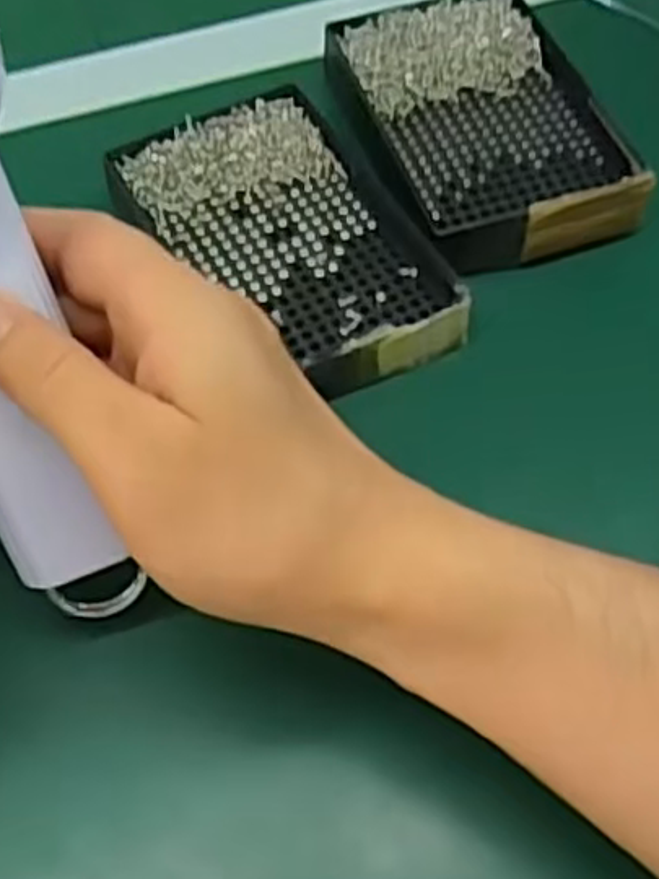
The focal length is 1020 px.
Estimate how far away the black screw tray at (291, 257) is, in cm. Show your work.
Edge pixels: (185, 121), (404, 372)
True size ≈ 12.9 cm
Size in pixels = √((404 - 185)² + (372 - 121)²) = 333 px
Distance from the camera = focal length · true size / size in pixels = 1020 · 12.9 / 333 = 39.5 cm
